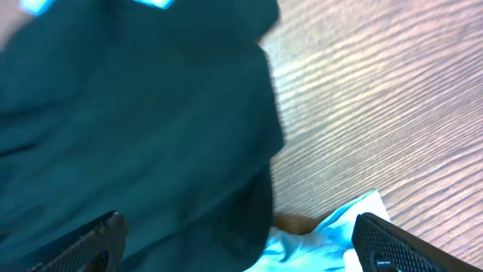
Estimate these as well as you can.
Is the black cloth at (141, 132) less than 9 centimeters away from the gripper tips or not? Yes or no?
Answer: no
